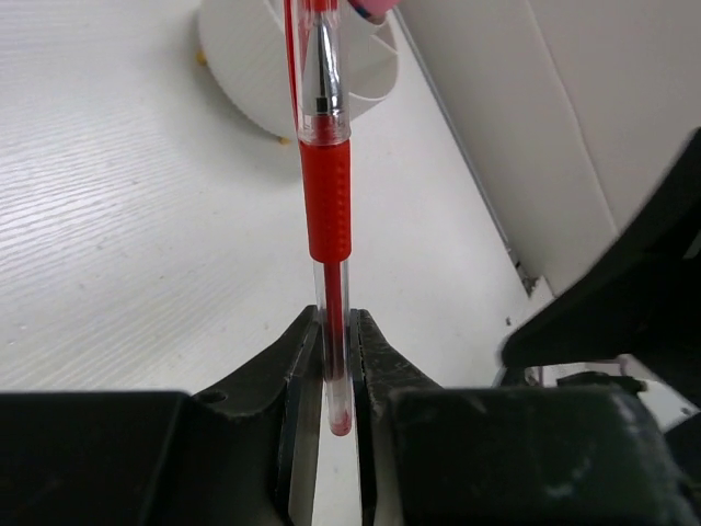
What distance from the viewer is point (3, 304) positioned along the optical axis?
0.211 metres

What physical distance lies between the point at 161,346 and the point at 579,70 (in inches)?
23.93

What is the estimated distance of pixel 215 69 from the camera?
1.022 feet

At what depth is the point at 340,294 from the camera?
0.114m

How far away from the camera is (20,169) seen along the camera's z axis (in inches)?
9.04

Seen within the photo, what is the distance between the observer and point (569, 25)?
0.552m

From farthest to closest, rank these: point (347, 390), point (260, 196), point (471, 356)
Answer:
point (471, 356)
point (260, 196)
point (347, 390)

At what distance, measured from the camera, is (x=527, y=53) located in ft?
1.939

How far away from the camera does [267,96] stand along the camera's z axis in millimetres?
309

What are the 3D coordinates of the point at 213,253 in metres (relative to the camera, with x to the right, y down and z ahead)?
(-0.099, -0.011, 0.300)

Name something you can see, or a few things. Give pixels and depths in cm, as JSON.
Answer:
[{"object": "round white tub", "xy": [245, 66], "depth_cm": 29.5}, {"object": "pen", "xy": [325, 175], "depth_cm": 9.2}]

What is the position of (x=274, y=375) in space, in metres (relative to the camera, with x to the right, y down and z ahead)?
(-0.016, 0.021, 0.087)

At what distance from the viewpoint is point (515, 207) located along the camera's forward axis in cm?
70.0

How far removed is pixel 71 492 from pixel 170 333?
255 mm

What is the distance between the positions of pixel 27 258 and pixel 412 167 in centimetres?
40.4

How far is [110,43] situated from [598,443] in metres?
0.351

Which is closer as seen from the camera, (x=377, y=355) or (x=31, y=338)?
(x=377, y=355)

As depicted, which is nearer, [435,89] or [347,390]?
[347,390]
